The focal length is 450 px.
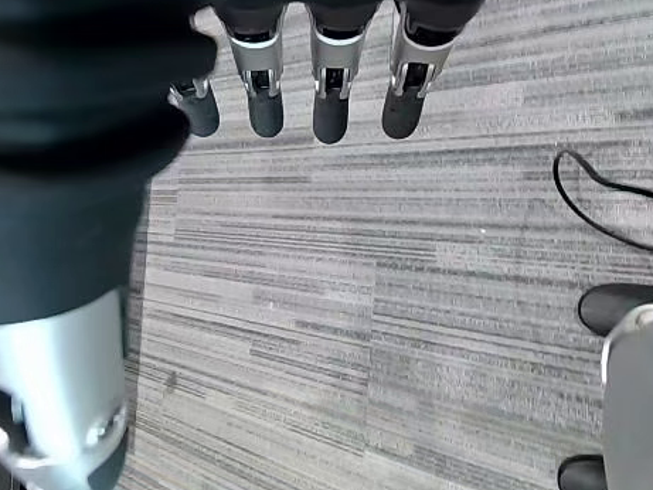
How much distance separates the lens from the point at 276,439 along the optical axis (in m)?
0.765

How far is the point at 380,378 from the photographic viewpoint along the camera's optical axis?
0.674 metres

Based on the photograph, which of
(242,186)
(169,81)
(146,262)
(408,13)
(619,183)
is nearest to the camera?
(169,81)

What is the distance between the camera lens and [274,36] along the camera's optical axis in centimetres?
13.2

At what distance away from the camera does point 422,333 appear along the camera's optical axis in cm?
64.4

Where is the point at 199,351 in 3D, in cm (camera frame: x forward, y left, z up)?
(87.0, 25.3, -21.1)

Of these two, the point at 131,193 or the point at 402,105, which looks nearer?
the point at 131,193

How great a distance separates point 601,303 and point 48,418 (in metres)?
0.581

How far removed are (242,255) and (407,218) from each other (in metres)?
0.319

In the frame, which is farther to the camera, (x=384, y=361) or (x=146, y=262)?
(x=146, y=262)

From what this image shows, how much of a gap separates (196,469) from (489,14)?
0.916 m

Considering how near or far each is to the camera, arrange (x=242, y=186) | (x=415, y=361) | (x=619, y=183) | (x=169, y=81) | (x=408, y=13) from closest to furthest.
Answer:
(x=169, y=81) → (x=408, y=13) → (x=619, y=183) → (x=415, y=361) → (x=242, y=186)

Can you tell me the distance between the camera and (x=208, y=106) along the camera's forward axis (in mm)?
159

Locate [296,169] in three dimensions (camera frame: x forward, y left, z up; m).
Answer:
(0.758, 0.052, 0.130)

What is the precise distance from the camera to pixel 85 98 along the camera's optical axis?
0.055 meters

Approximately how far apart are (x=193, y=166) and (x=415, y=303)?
20.75 inches

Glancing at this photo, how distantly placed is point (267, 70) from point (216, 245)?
720 mm

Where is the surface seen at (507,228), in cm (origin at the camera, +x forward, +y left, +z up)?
(59.2, -23.1, 2.1)

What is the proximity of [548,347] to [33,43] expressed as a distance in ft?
2.032

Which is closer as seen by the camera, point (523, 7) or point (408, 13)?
point (408, 13)

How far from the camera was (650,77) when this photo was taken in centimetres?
52.5

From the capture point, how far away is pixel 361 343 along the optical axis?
691 millimetres

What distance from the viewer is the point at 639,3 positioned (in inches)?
20.88
